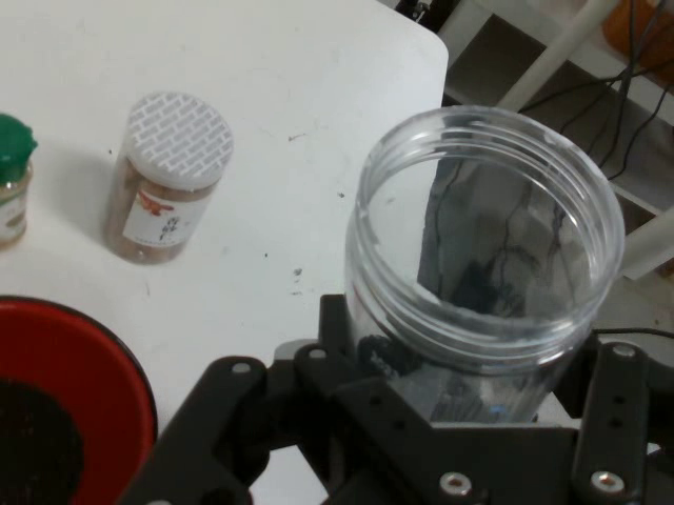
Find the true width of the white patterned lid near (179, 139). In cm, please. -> roughly 6.1 centimetres
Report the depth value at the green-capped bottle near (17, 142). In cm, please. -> roughly 35.7 centimetres
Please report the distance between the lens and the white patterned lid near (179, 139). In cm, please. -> roughly 38.7 centimetres
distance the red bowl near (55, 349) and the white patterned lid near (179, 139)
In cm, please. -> roughly 14.4 centimetres
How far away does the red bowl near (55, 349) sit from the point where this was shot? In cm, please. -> roughly 37.6 centimetres
